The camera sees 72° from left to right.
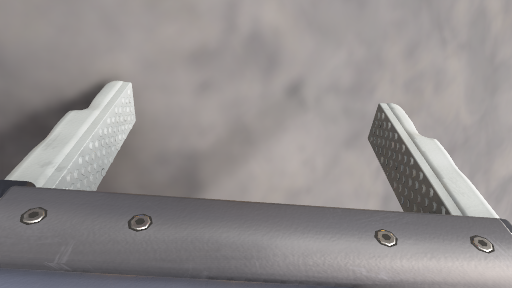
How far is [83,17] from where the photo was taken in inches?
5.95

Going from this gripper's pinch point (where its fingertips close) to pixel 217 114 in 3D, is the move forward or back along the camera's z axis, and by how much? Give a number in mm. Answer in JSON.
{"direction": "forward", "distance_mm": 30}

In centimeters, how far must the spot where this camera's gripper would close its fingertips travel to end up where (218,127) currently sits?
3.9

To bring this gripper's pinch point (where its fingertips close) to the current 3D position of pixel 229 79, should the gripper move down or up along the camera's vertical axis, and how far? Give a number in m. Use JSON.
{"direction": "up", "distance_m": 0.020}

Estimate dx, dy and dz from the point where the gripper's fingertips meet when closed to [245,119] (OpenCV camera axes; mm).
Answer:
(-6, 1, 39)

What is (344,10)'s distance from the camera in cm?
21.6

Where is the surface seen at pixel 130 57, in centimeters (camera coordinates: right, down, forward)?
(-5.9, -4.1, 16.4)

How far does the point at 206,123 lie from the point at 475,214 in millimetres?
132

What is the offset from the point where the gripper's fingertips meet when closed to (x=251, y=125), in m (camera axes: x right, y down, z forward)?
(-0.002, 0.004, 0.042)

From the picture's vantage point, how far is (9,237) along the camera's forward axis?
6.5 centimetres

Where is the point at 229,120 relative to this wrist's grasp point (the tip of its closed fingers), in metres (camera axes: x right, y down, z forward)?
(-0.015, 0.002, 0.034)

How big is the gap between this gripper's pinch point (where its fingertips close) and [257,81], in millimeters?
42

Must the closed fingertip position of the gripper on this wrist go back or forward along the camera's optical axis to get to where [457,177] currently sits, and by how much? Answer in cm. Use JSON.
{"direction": "back", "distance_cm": 4.8}

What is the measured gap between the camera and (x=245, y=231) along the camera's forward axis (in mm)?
71

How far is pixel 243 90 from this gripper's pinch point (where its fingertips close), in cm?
3.8

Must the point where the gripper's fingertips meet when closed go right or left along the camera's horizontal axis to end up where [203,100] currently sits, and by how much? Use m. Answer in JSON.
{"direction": "left", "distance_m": 0.028}

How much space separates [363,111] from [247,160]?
0.094 meters

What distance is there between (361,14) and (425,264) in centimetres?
19.1

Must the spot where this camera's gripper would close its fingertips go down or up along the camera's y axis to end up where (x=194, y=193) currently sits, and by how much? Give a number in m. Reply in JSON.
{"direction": "down", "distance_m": 0.043}

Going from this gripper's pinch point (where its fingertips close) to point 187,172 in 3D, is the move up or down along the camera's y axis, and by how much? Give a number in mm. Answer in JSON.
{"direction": "down", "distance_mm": 31}
